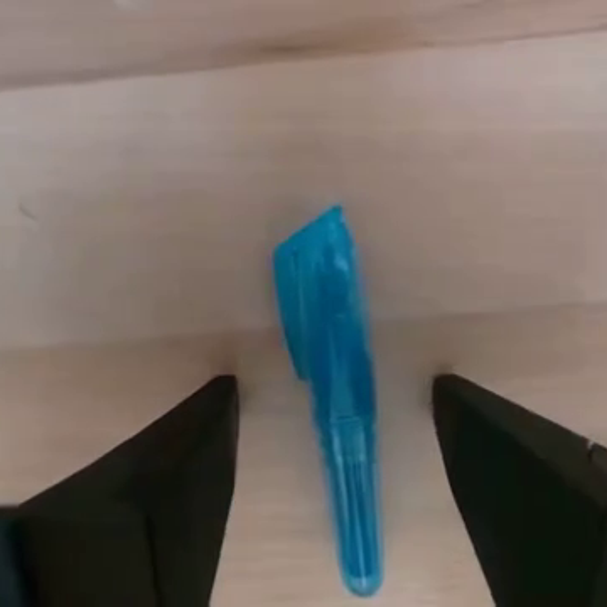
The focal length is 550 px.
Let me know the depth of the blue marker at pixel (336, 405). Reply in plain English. Along the camera's viewing axis, the blue marker at pixel (336, 405) is 4.0 in out.
